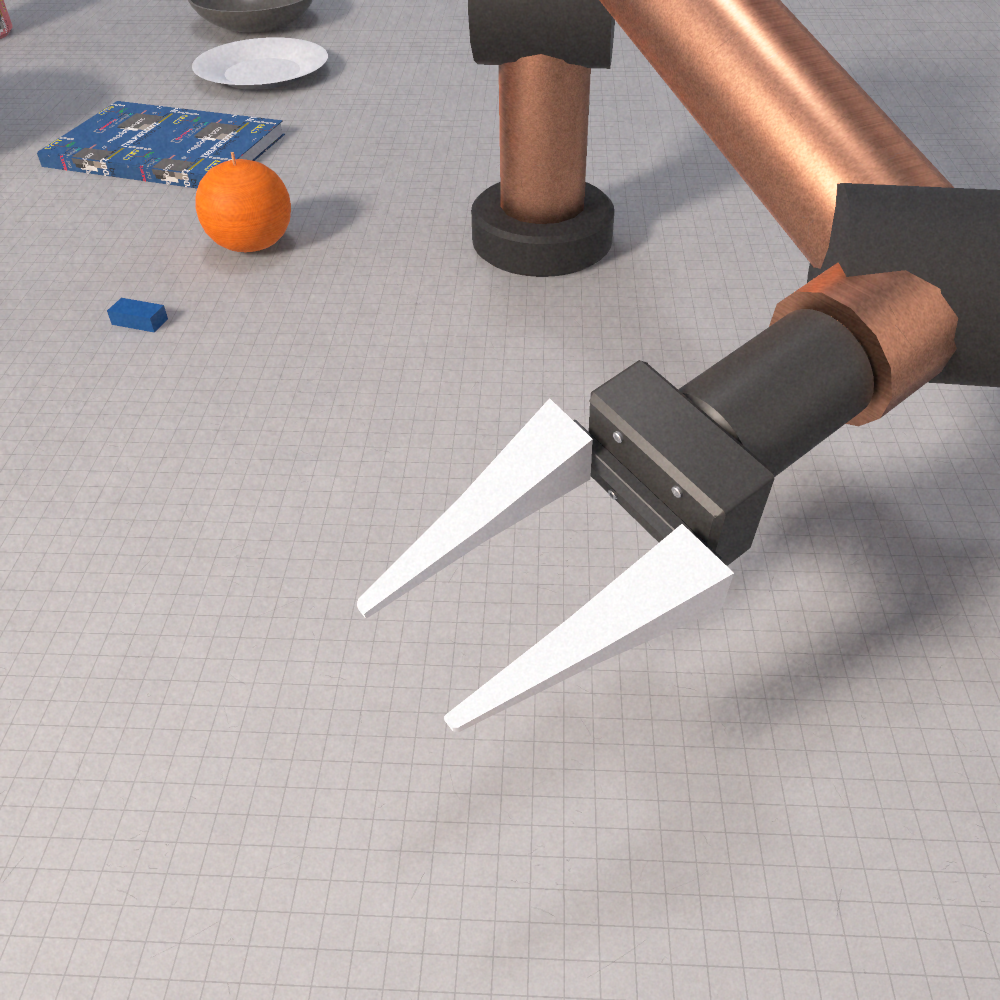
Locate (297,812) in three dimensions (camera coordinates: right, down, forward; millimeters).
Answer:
(-91, 140, 425)

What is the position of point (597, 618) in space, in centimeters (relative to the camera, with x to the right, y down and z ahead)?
(3.6, 4.4, 35.3)

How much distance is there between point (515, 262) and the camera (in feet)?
2.454

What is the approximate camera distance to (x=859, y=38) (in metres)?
1.146

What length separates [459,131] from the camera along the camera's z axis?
3.165 ft

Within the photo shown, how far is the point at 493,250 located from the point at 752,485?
453mm

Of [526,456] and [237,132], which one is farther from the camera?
[237,132]

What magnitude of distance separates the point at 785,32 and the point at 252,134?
61.4 centimetres

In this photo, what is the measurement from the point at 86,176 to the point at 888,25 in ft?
3.157

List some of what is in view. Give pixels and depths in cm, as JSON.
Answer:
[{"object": "bowl", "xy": [253, 17], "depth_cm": 114.7}, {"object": "block", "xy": [137, 314], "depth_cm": 70.2}]

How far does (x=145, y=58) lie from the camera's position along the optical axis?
1.135 meters

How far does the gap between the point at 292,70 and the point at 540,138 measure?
1.713 feet

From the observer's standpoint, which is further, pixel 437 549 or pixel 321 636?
pixel 321 636

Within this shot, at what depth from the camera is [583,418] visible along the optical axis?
0.625m

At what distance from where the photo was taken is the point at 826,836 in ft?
1.354

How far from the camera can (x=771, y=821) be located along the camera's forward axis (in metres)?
0.418

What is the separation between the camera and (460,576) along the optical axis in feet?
1.725

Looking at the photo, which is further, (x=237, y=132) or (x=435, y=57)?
(x=435, y=57)
